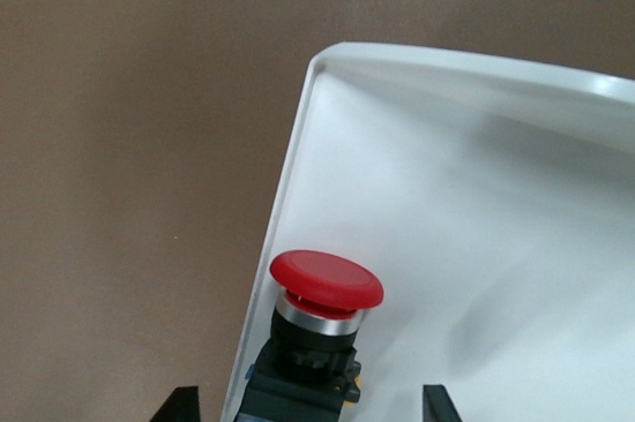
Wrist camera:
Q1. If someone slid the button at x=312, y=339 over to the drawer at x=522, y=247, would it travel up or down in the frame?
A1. up

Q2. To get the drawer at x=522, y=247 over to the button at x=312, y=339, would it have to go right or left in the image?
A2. left

